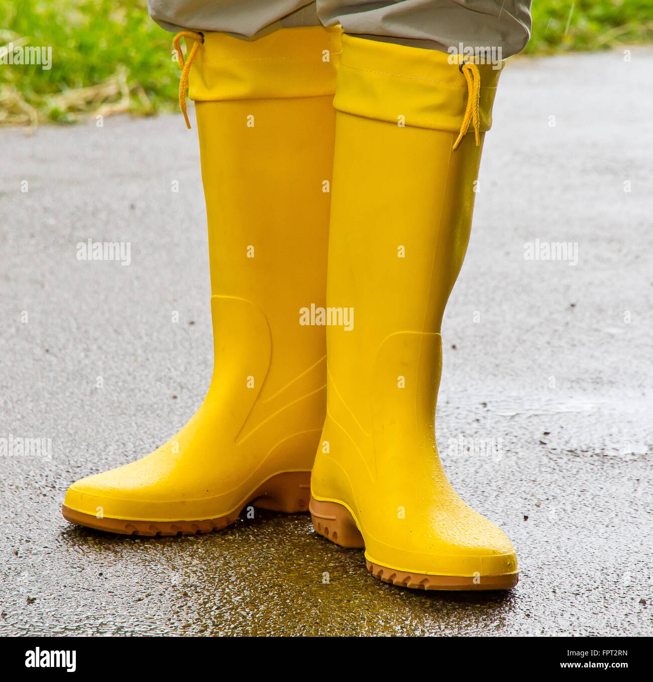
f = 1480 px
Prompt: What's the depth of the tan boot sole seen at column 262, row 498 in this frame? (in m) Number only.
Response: 1.223

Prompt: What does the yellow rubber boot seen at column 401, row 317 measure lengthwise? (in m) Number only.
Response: 0.392

